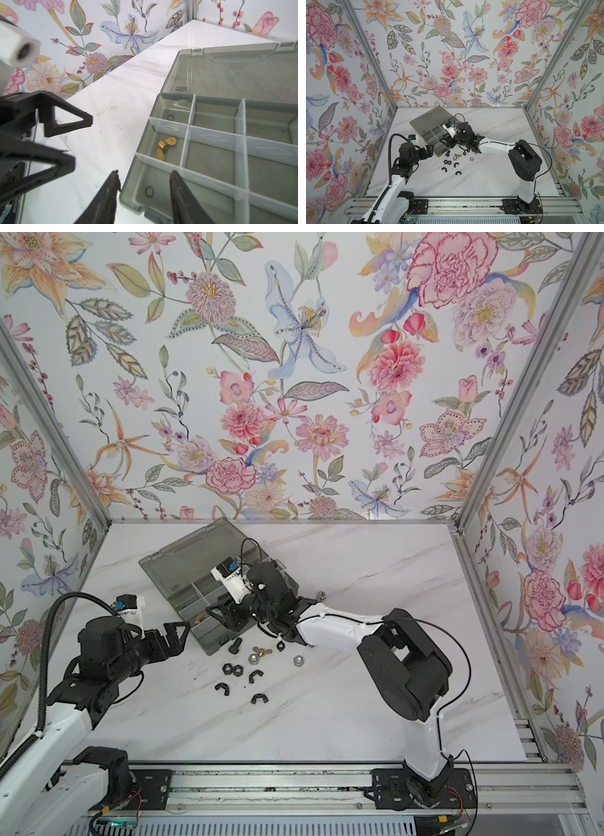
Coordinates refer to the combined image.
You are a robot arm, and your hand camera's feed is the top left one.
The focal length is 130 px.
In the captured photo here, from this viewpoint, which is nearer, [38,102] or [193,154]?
[38,102]

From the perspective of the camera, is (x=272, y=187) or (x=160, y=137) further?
(x=160, y=137)

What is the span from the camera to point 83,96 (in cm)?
43.1

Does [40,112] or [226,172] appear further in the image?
[226,172]

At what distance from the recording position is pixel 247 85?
0.913 ft

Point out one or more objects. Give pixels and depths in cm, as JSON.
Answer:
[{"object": "smoky-grey translucent plastic organizer box", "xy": [132, 172], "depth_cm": 20.5}, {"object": "brass-coloured wing nut", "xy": [163, 146], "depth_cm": 23.9}]

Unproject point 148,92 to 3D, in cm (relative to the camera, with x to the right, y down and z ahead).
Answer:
(-0.2, -5.3, 35.5)

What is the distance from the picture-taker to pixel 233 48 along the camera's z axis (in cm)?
34.0

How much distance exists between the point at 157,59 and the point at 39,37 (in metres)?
0.38

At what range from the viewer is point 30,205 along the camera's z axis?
0.878 ft

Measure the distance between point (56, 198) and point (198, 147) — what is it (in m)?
0.31

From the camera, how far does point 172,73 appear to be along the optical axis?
0.33 meters

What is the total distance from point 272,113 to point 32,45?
32.9cm

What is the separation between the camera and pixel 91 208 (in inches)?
2.44

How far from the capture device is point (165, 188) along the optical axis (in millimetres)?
217

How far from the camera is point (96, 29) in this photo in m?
0.42

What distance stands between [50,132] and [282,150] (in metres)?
0.33

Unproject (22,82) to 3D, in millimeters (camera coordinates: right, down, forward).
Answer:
(-440, -97, 407)
